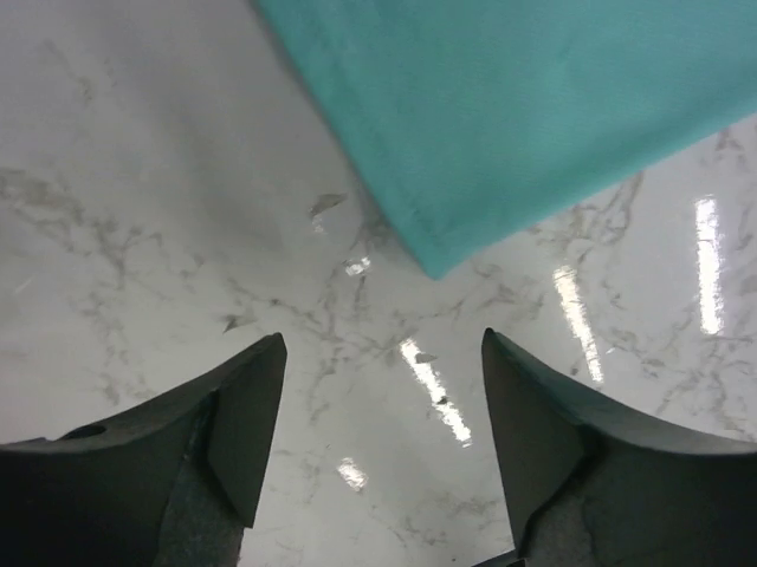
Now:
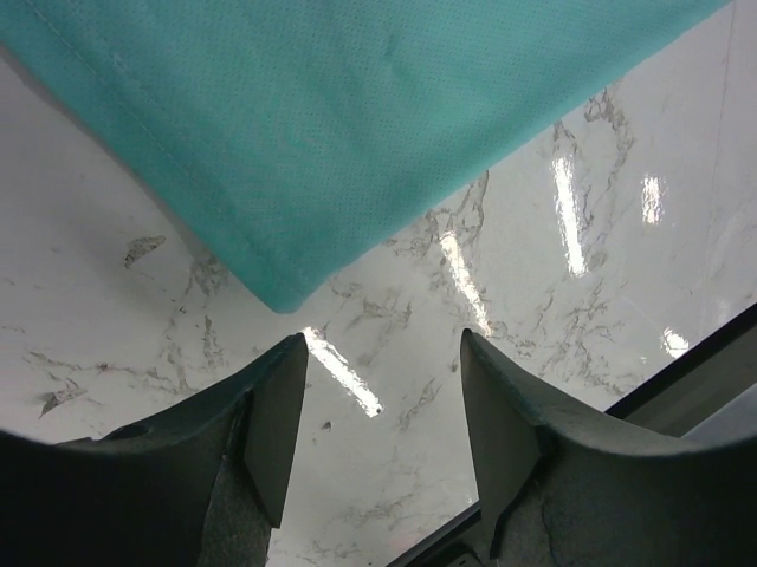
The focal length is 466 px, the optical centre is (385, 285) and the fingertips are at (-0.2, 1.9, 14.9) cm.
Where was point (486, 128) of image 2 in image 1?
[647, 128]
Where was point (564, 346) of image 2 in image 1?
[697, 375]
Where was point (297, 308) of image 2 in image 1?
[441, 278]
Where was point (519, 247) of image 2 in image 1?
[663, 257]
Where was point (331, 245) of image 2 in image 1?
[482, 222]
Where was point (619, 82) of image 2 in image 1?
out of view
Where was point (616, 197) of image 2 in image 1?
out of view
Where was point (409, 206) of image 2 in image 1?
[558, 196]
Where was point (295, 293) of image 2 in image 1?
[443, 262]
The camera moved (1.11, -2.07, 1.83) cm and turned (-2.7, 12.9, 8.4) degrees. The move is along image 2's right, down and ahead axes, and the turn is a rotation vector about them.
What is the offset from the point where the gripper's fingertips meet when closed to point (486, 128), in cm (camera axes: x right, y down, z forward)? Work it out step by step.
In image 1: (647, 128)
Lens distortion: small
Without the rotation = (647, 128) rotated by (2.7, -12.9, -8.4) degrees = (502, 91)
Disparity in y = 91 - 128 = -37 px
Pixels from centre = 91 - 285 = -194 px
Depth = (focal length * move down - pixels from centre * move ahead) / disparity = (466 * (-2.07) - (-194) * 1.83) / (-37) = (-964.62 - (-355.02)) / (-37) = -609.6 / (-37) = 16.5 cm
Right of the camera = (x - centre x) * depth / focal length = (486 - 385) * 16.5 / 466 = 3.6 cm
Down from the camera = (y - centre y) * depth / focal length = (128 - 285) * 16.5 / 466 = -5.6 cm
From the fingertips = (right, down, depth) - fingertips = (3.6, -5.6, 16.5) - (-0.2, 1.9, 14.9) = (3.8, -7.5, 1.6) cm
Would closing now pinch that exact spot? no
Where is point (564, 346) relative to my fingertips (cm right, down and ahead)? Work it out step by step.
In image 1: (697, 375)
Lens distortion: small
Without the rotation = (697, 375) rotated by (2.7, -12.9, -8.4) degrees = (569, 310)
Disparity in y = 310 - 346 = -36 px
Pixels from centre = 310 - 285 = 25 px
Depth = (focal length * move down - pixels from centre * move ahead) / disparity = (466 * (-2.07) - 25 * 1.83) / (-36) = (-964.62 - 45.75) / (-36) = -1010.37 / (-36) = 28.1 cm
Right of the camera = (x - centre x) * depth / focal length = (564 - 385) * 28.1 / 466 = 10.8 cm
Down from the camera = (y - centre y) * depth / focal length = (346 - 285) * 28.1 / 466 = 3.7 cm
From the fingertips = (right, down, depth) - fingertips = (10.8, 3.7, 28.1) - (-0.2, 1.9, 14.9) = (11.0, 1.8, 13.2) cm
Would closing now pinch that exact spot? no
